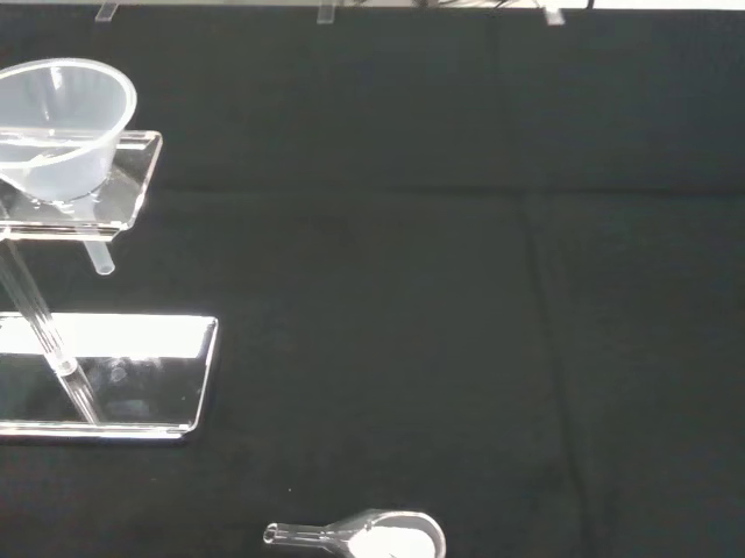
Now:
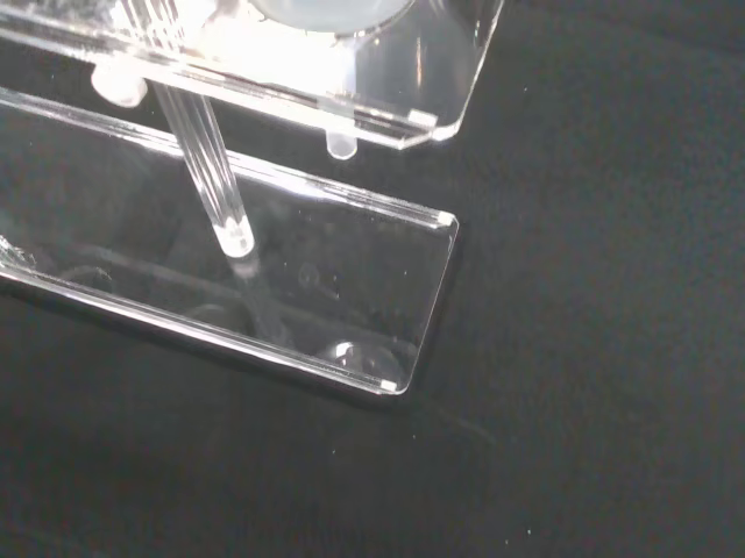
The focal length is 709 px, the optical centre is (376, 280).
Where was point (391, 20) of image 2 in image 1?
[99, 188]
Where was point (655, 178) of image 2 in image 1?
[340, 270]
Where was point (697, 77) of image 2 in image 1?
[358, 209]
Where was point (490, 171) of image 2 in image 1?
[236, 288]
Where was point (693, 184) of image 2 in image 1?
[363, 268]
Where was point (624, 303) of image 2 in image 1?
[331, 344]
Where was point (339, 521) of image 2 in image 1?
[160, 519]
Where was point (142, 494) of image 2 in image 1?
[18, 539]
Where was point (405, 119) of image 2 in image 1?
[110, 225]
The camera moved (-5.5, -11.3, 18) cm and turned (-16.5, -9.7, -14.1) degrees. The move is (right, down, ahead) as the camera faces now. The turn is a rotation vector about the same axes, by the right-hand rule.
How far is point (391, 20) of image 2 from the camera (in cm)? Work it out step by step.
In image 1: (99, 188)
Lens distortion: small
Without the rotation = (99, 188) rotated by (16.5, 9.7, 14.1) degrees = (268, -78)
Parallax in x = 268 − 391 = -123 px
Pixels from centre = 268 − 376 = -108 px
Depth = (focal length × move right − pixels from centre × move ahead) / parallax = (709 × (-5.5) − (-108) × 18) / (-123) = (-3899.5 − (-1944)) / (-123) = -1955.5 / (-123) = 15.9 cm
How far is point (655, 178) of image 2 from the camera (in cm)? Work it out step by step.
In image 1: (340, 270)
Lens distortion: small
Without the rotation = (340, 270) rotated by (16.5, 9.7, 14.1) degrees = (491, 66)
Parallax in x = 491 − 655 = -164 px
Pixels from centre = 491 − 376 = 115 px
Depth = (focal length × move right − pixels from centre × move ahead) / parallax = (709 × (-5.5) − 115 × 18) / (-164) = (-3899.5 − 2070) / (-164) = -5969.5 / (-164) = 36.4 cm
